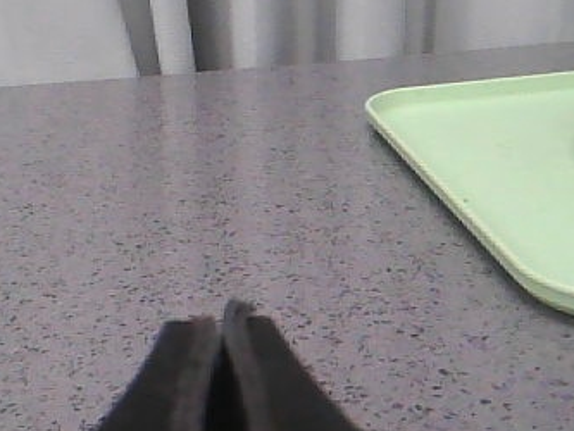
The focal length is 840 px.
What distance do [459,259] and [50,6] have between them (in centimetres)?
39.4

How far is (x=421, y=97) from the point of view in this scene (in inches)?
20.81

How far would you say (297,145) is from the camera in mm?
483

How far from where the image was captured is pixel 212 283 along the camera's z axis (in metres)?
0.336

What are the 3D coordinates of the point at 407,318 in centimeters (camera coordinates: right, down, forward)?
(4.3, 3.6, 30.9)

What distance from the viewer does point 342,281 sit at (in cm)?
33.4

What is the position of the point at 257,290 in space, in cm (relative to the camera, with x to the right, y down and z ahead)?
(-1.1, 2.9, 33.0)

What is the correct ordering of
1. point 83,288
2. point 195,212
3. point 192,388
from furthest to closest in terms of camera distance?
point 195,212 → point 83,288 → point 192,388

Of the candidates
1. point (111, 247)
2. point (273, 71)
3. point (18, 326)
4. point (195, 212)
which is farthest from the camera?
point (273, 71)

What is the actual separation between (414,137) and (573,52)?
0.793ft

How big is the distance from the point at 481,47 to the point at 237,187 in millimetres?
332

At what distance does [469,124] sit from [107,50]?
285 millimetres

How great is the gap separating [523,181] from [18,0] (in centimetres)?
38.9

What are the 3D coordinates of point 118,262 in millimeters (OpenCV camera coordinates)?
(-72, 20, 355)

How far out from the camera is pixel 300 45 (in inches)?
26.46

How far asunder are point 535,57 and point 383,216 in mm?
315

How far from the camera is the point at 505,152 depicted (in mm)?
452

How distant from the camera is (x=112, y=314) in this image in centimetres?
31.5

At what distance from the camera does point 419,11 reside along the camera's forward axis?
2.188ft

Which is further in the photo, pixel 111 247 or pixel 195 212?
pixel 195 212

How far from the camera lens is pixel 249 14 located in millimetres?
634

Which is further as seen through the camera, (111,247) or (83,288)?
(111,247)

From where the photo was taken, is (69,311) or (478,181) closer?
(69,311)
